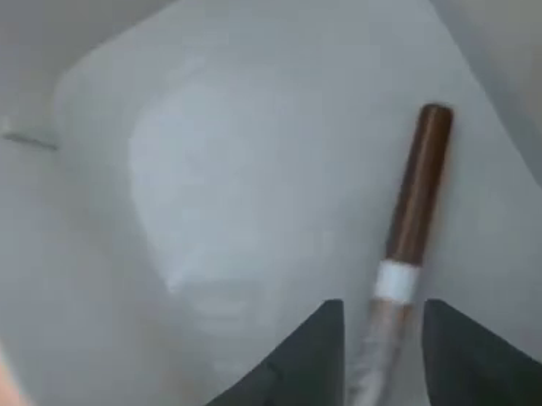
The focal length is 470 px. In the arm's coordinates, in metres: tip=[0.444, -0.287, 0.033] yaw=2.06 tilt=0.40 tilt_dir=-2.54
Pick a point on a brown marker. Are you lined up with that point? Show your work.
Brown marker: pixel (399, 267)
Going straight down, the gripper lands at: (383, 310)
Gap right in the picture ~ 0.005 m
Gap up in the picture ~ 0.012 m
Picture right, in the arm's axes = (cos(yaw), sin(yaw)) = (cos(2.06), sin(2.06)) = (-0.470, 0.883)
Picture up, in the arm's axes = (-sin(yaw), cos(yaw)) = (-0.883, -0.470)
Move = gap right * picture right + gap up * picture up = 0.005 * (-0.470, 0.883) + 0.012 * (-0.883, -0.470) = (-0.013, -0.001) m
New position = tip + move = (0.444, -0.287) + (-0.013, -0.001) = (0.431, -0.288) m
Length of the move = sqrt((-0.013)**2 + (-0.001)**2) = 0.013 m
Lined up (within 0.02 m)? 0.013 < 0.02, so yes
